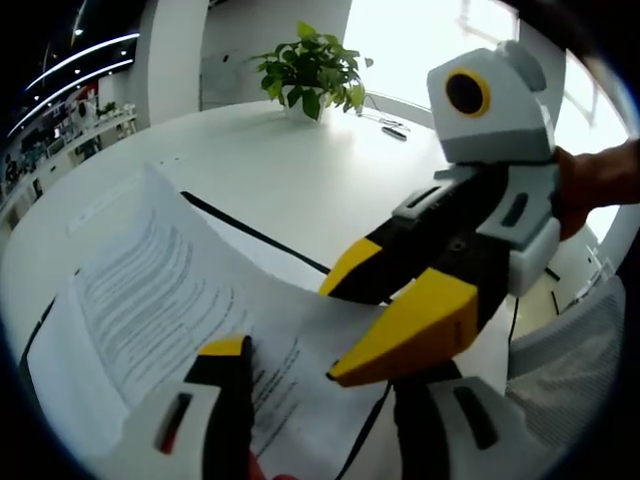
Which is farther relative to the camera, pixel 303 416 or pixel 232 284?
pixel 232 284

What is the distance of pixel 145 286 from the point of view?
13.2 centimetres

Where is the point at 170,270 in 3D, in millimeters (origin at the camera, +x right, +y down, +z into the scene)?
(-131, 26, 150)

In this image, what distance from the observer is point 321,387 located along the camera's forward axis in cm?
10.4

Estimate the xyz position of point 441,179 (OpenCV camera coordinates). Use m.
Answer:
(0.073, -0.036, 0.109)

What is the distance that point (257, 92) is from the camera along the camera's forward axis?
2.14 m

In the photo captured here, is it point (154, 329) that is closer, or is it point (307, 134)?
point (154, 329)

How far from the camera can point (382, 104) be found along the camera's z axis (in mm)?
1756

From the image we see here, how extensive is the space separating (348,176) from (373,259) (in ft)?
0.90

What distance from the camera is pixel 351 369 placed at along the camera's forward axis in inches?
1.94

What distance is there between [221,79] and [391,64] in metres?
2.27

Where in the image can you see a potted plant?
[314, 75]

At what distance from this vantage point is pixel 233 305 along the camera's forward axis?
0.456 feet

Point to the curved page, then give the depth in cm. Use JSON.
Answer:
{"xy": [150, 291], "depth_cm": 13.0}

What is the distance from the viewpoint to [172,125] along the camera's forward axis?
569mm

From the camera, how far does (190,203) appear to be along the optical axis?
229 mm

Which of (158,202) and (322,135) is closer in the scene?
(158,202)

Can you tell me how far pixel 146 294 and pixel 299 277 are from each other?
13.4 cm

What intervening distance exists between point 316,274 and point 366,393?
0.322 feet
